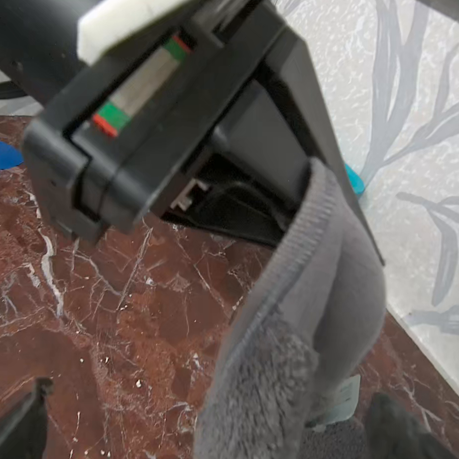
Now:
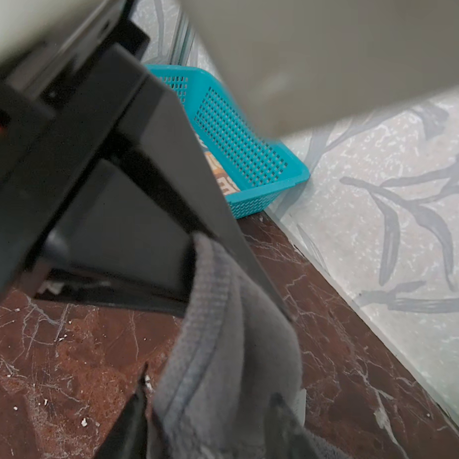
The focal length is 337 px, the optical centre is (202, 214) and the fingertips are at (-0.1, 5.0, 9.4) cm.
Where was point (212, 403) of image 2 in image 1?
[304, 301]
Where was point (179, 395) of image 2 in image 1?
[276, 289]
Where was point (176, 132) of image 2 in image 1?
[305, 73]
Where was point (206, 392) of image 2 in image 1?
[300, 290]
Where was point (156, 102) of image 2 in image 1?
[291, 47]
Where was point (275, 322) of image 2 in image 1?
[366, 253]
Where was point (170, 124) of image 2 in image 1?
[301, 66]
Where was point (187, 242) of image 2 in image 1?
[306, 162]
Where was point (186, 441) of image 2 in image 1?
[279, 327]
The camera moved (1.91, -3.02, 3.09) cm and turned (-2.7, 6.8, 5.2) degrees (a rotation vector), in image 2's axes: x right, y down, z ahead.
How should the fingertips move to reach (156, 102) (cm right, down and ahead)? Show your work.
Same point in image 1: (291, 47)
Lens distortion: small
Corrected for the turn = (291, 47) rotated by (2.7, -6.8, -5.2) degrees = (235, 25)
Shift in x = 235 - 156 = 79 px
Pixels from centre = 235 - 202 = 33 px
Depth = (focal length * move right - pixels from centre * move ahead) / shift = (337 * 1.91 - 33 * 3.09) / 79 = (643.67 - 101.97) / 79 = 541.7 / 79 = 6.9 cm
Right of the camera: about -0.9 cm
Down from the camera: about -2.1 cm
Offset = (right, down, depth) - fingertips = (-0.9, -2.1, 6.9) - (-0.1, 5.0, 9.4) = (-0.8, -7.1, -2.5) cm
Would closing now pinch that exact spot? no
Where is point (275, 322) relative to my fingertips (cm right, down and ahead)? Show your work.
Same point in image 1: (366, 253)
Lens distortion: small
Corrected for the turn = (366, 253) rotated by (2.7, -6.8, -5.2) degrees = (321, 223)
Shift in y = 223 - 322 = -99 px
Pixels from centre = 223 - 214 = 9 px
Depth = (focal length * move down - pixels from centre * move ahead) / shift = (337 * (-3.02) - 9 * 3.09) / (-99) = (-1017.74 - 27.81) / (-99) = -1045.55 / (-99) = 10.6 cm
Right of the camera: about 2.3 cm
Down from the camera: about 3.2 cm
Offset = (right, down, depth) - fingertips = (2.3, 3.2, 10.6) - (-0.1, 5.0, 9.4) = (2.4, -1.8, 1.2) cm
Would closing now pinch that exact spot? no
